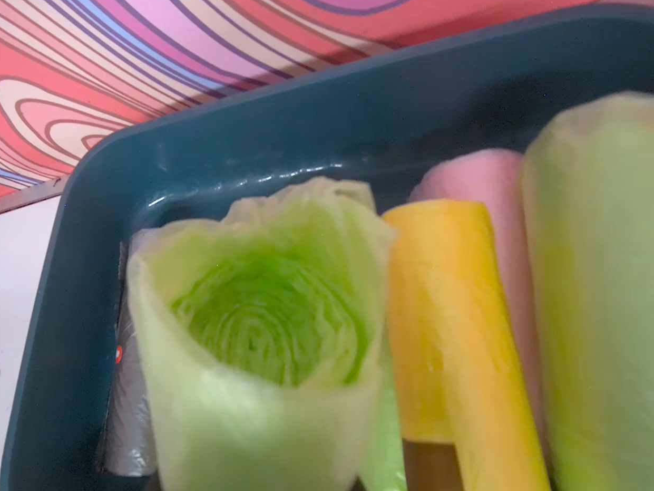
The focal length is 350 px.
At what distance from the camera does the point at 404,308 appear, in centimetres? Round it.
I'd estimate 15 centimetres.
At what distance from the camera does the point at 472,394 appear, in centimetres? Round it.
I'd estimate 14 centimetres.
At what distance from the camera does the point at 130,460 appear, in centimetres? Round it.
I'd estimate 20 centimetres.
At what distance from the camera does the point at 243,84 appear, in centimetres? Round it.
I'd estimate 30 centimetres.
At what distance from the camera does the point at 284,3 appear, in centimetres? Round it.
I'd estimate 25 centimetres.
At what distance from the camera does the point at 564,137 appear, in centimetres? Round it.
I'd estimate 15 centimetres.
